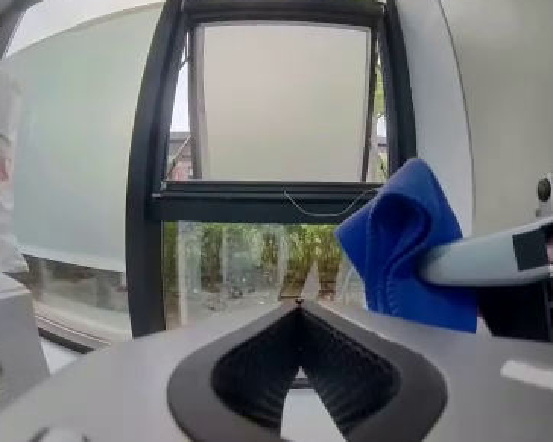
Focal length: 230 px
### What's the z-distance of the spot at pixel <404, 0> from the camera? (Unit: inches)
approx. 21.8 inches

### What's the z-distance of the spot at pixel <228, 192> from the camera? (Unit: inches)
approx. 28.7 inches

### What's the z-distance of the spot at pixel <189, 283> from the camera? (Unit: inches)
approx. 36.4 inches

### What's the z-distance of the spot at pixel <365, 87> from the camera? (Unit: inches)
approx. 33.5 inches

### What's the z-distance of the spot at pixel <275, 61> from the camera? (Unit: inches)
approx. 33.5 inches

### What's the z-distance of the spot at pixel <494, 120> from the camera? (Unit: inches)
approx. 12.7 inches

